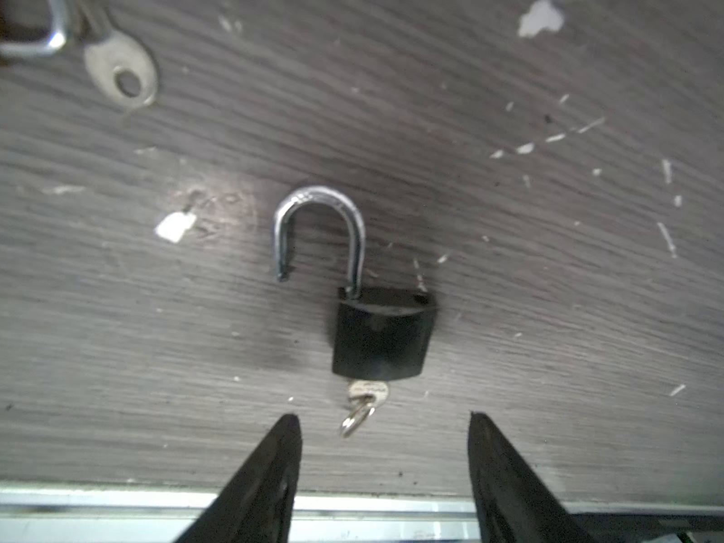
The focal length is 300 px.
Need the closer of the spot at column 324, row 109 and the spot at column 202, row 351 to the camera. The spot at column 324, row 109.
Which is further into the scene, the spot at column 674, row 73 or the spot at column 369, row 517? The spot at column 369, row 517.
Is the spot at column 90, row 298 at a shallower depth than the spot at column 130, row 65? Return a boolean. False
Distance, the spot at column 130, row 65 to the spot at column 90, row 298? 6.3 cm.
Let me know the depth of the spot at column 696, row 497. 22.0 cm.
Any idea how far the spot at column 324, row 109 is from the spot at column 369, row 517? 19.2 cm.
